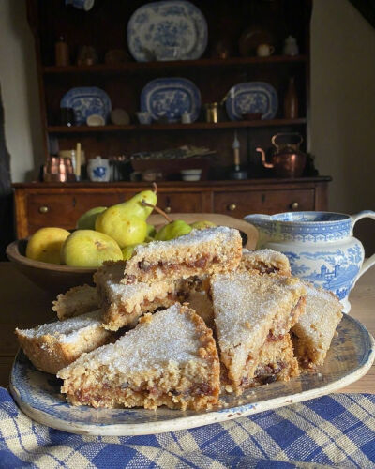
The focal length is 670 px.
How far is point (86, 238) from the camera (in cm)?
86.8
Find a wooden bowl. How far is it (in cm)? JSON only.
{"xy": [48, 270], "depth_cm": 83.4}
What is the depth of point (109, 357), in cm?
71.2
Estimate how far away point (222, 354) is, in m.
0.711
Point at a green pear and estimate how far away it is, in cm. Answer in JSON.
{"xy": [89, 249], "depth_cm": 86.2}
